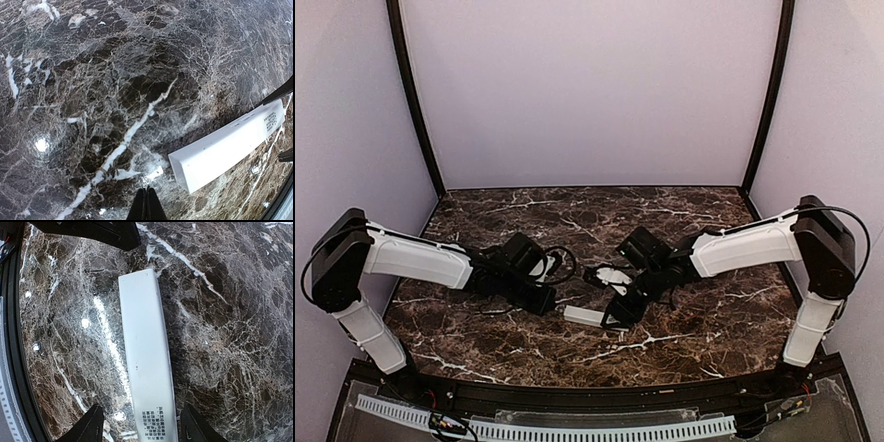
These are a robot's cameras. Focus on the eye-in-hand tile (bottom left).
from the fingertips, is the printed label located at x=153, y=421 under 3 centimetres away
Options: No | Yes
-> Yes
